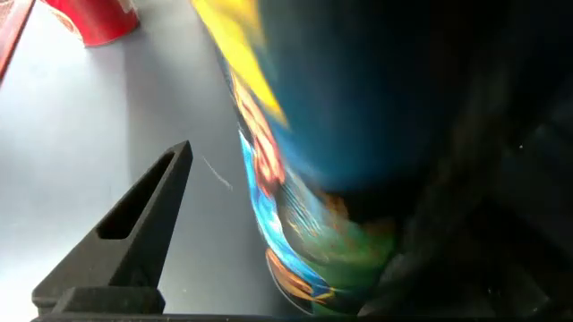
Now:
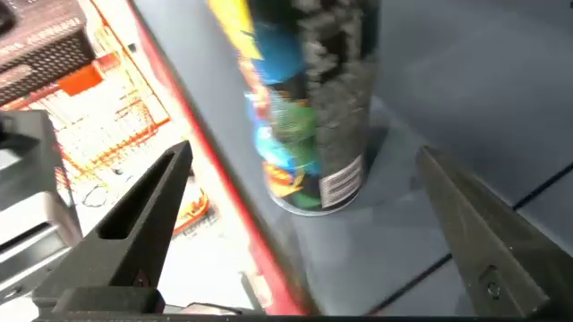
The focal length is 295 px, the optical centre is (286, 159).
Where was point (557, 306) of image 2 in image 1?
on the gripper
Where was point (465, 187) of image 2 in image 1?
on the gripper
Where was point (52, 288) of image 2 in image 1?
on the gripper
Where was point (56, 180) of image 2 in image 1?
out of view
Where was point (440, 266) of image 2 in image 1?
out of view
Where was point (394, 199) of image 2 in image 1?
out of view
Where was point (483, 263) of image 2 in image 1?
on the gripper
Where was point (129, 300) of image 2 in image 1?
on the gripper
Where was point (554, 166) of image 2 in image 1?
out of view
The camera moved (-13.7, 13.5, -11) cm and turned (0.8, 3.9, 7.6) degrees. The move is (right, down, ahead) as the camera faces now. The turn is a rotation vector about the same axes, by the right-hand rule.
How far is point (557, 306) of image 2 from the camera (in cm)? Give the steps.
Same point in image 1: it moves with the camera, so can't triangulate
Depth ≈ 6.1 cm
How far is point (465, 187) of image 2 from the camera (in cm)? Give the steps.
Same point in image 1: it moves with the camera, so can't triangulate
Depth ≈ 9.2 cm
